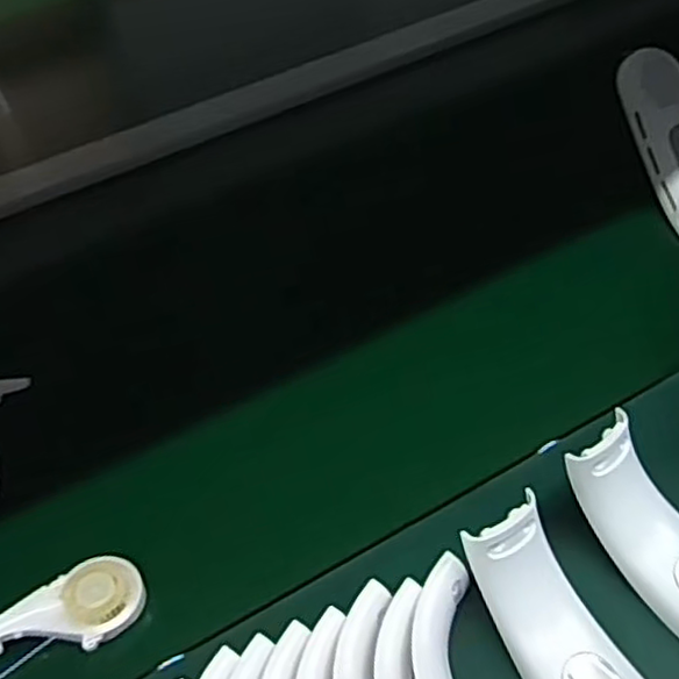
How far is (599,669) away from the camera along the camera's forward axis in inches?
13.48

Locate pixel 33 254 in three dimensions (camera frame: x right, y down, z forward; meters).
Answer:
(-0.331, -0.089, 0.893)

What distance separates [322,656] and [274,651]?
0.87 inches

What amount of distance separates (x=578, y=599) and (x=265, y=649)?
0.515 ft

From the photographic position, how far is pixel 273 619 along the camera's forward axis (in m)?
0.36

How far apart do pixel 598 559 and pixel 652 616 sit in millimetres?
39

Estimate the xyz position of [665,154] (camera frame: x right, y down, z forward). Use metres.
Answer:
(0.243, -0.137, 0.567)

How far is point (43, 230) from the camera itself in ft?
2.94

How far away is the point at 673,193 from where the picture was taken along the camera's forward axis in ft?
1.84

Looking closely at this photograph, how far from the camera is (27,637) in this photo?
0.41 m

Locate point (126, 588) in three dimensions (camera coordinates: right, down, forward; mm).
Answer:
(-115, 137, 424)

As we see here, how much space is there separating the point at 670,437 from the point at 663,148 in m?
0.22

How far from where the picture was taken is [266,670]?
0.34m

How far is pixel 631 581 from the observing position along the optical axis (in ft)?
1.25

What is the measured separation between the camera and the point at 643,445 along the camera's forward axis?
543 millimetres

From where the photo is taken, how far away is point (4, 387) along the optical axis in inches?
20.84
